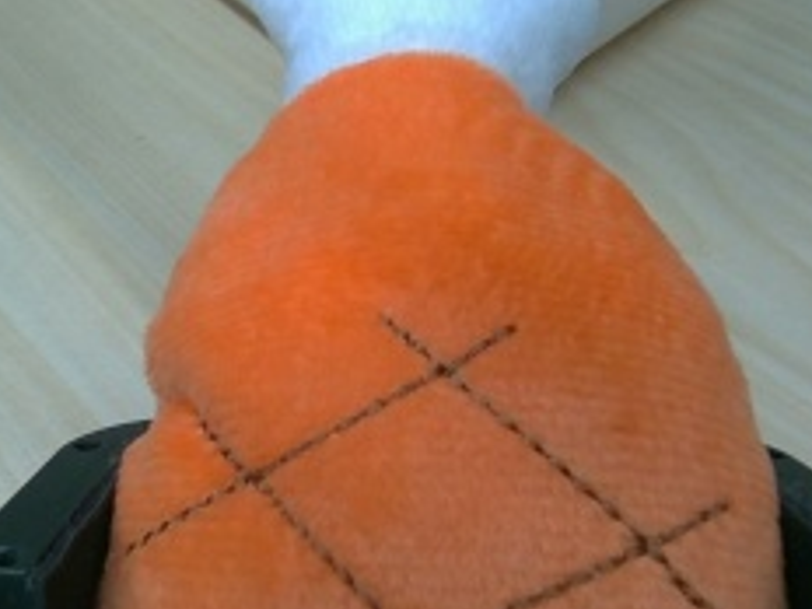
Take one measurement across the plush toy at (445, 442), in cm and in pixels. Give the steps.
Physical size ≈ 6.0 cm
Opposite edges: (138, 442), (761, 442)
Apparent size = 761 − 138 = 623 px
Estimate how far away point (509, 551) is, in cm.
6.1
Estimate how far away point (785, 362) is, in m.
0.168
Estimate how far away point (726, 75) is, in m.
0.208
